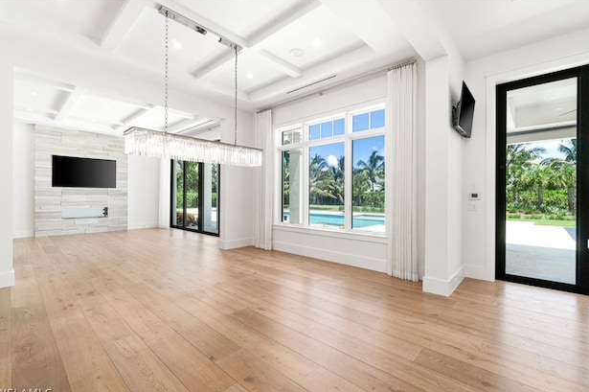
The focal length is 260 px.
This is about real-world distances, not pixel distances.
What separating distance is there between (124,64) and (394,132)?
4.12 m

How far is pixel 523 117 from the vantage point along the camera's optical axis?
368 cm

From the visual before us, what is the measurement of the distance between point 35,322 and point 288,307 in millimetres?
2341

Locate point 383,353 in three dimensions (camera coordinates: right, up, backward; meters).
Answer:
(0.67, -1.18, -1.98)

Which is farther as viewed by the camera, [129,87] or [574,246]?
[129,87]

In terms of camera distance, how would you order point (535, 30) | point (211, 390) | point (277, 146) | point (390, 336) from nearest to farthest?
point (211, 390) < point (390, 336) < point (535, 30) < point (277, 146)

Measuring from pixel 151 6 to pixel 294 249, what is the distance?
432 centimetres

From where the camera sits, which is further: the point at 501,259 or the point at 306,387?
the point at 501,259

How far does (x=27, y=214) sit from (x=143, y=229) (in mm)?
2891

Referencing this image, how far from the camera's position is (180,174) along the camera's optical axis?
9.26 metres

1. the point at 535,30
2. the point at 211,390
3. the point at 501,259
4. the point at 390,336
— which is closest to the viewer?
the point at 211,390

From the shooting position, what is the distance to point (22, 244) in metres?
6.02

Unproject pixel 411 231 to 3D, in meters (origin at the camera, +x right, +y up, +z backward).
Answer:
(1.66, -0.50, -3.76)

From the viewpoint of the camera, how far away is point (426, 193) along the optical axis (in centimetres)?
332

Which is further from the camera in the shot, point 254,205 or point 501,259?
point 254,205

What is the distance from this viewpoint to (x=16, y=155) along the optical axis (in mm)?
7034

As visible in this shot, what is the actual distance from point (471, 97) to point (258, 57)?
2.99 m

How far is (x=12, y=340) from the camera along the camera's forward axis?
2.06 metres

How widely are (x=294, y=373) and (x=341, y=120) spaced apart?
414 centimetres

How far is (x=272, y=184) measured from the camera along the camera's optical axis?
229 inches

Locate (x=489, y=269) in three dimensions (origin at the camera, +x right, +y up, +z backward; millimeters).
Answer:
(2706, -1023, -3674)

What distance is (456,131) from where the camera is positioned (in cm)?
352

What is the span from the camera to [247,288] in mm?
3345
